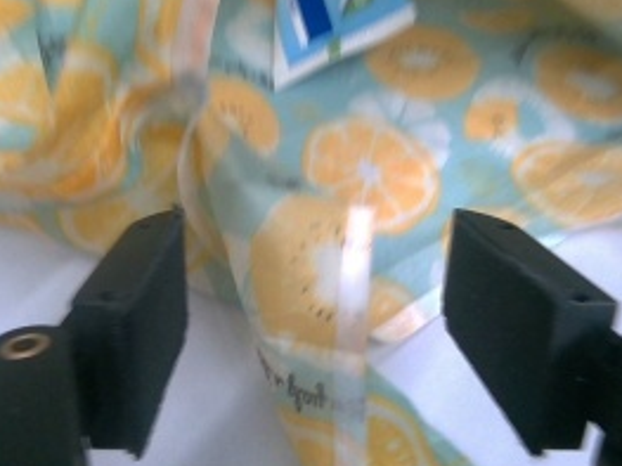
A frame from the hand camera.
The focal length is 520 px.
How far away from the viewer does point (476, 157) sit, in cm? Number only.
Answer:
19.8
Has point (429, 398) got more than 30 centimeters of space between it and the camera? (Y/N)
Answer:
N.
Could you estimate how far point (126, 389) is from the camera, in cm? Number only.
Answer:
6.8
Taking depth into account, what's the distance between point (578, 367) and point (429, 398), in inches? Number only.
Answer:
3.4
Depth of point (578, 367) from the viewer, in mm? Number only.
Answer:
74
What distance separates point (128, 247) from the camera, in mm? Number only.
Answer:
82
